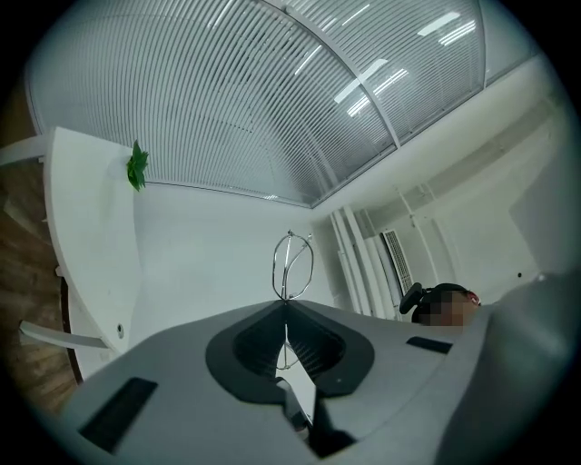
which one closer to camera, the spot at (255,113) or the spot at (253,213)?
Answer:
spot at (255,113)
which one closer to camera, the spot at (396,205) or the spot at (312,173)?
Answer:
spot at (312,173)
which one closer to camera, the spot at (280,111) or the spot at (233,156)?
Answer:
spot at (280,111)
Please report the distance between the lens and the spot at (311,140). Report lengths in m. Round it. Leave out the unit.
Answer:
0.74
